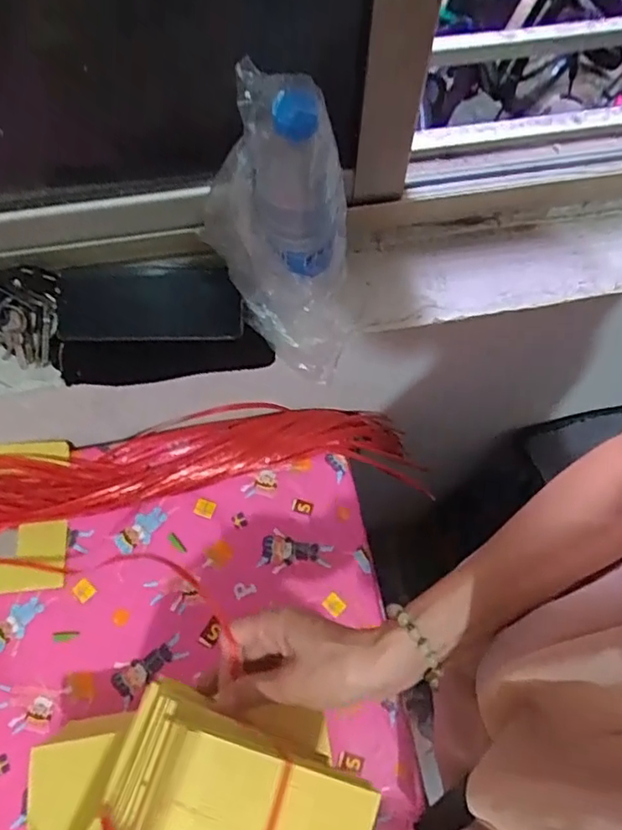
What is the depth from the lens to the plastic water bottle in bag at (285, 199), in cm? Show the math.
Edge pixels: (283, 74), (294, 368)
Actual size across the line of sight ≈ 25.5 cm
Size in pixels = sqrt((294 - 283)^2 + (368 - 74)^2) = 294 px
Focal length ≈ 600 px
Distance from the camera = focal length * actual size / size in pixels = 600 * 25.5 / 294 = 52.0 cm
